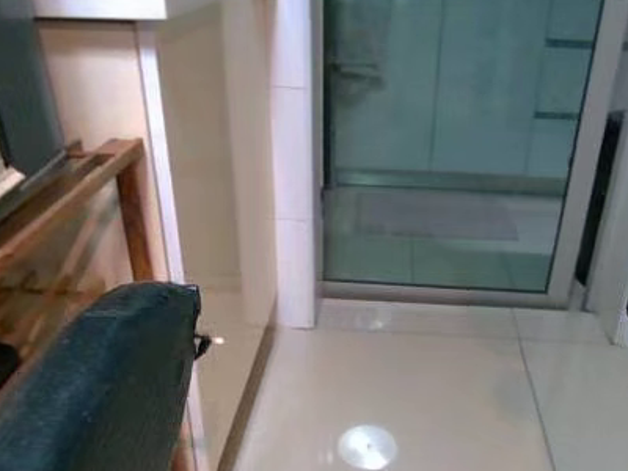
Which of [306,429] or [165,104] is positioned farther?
[306,429]

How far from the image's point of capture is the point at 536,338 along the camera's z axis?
52.65 inches

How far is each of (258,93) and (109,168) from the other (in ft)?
1.613

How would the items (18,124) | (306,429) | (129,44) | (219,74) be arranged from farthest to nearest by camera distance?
(306,429), (219,74), (129,44), (18,124)

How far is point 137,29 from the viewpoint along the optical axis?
653 mm

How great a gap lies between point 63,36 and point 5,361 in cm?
32.0

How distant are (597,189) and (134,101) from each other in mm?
1043

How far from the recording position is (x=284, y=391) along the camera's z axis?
3.947 feet

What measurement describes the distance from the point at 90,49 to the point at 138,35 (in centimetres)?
5.3

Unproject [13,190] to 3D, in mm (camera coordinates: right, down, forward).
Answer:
(-232, -35, 517)

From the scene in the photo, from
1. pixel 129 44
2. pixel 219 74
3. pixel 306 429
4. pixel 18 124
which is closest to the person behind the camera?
pixel 18 124

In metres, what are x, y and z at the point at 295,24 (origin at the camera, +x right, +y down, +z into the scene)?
(-0.030, -0.371, 1.126)

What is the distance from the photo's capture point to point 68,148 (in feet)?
2.286

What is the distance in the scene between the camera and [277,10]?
1115 mm

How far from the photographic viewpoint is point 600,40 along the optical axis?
47.38 inches

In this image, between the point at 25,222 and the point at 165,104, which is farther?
the point at 165,104

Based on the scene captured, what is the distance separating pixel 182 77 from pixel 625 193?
3.110ft

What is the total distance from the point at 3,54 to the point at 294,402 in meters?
0.827

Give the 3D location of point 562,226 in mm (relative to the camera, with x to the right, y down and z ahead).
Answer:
(553, -20, 1371)

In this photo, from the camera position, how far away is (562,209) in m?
1.361

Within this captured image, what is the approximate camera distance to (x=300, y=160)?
123.5 centimetres

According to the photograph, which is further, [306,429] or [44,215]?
[306,429]

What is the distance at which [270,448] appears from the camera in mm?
1081
